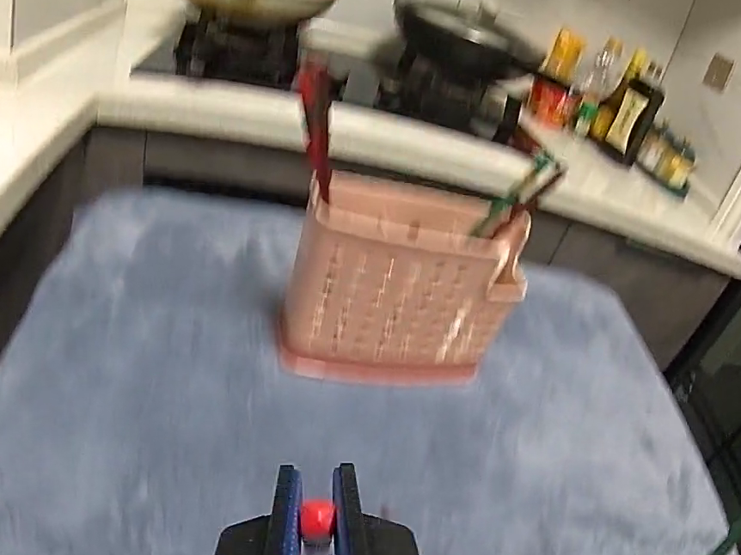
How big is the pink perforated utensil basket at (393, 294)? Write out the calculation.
Physical span ≈ 16.4 cm
Opposite edges: (388, 382), (424, 188)
Span in pixels = √((424 - 388)² + (382 - 188)²) = 197 px
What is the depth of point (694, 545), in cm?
38.0
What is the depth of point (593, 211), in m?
0.801
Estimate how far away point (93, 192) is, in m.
0.763
